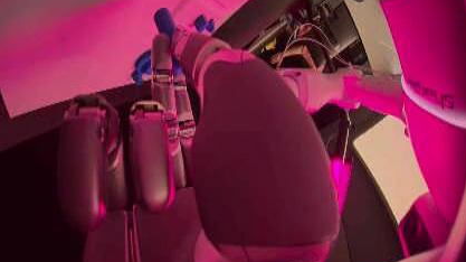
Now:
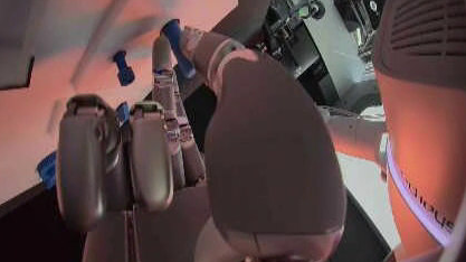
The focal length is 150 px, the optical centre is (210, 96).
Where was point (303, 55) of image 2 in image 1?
[342, 33]
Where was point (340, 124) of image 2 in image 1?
[369, 82]
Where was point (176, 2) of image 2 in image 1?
out of view
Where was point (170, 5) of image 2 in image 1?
out of view
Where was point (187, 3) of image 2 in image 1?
out of view
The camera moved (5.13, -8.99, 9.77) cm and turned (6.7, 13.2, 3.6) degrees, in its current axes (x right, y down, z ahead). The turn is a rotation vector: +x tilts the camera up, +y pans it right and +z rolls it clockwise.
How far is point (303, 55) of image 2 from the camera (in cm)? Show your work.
Match in image 1: (342, 33)
Lens distortion: too large to triangulate
Depth ~ 133.2 cm
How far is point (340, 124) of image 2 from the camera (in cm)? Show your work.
Match in image 1: (369, 82)
Lens distortion: too large to triangulate
Depth ~ 35.1 cm
